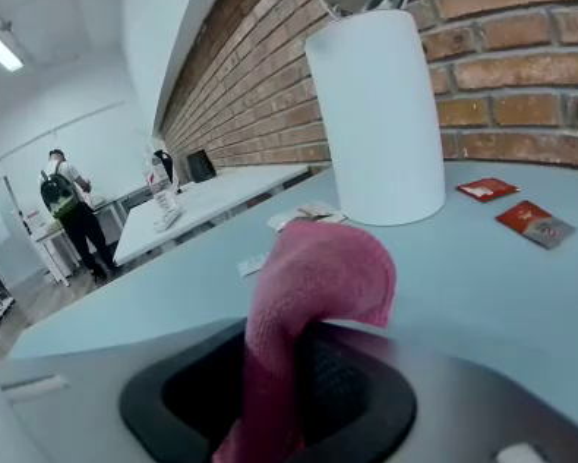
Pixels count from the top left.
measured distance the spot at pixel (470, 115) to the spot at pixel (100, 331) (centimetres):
61.4
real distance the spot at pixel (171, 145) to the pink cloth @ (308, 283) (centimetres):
304.8
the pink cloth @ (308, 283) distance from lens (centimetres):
9.3
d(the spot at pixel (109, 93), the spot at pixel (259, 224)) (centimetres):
389.6
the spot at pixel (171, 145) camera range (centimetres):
249.1
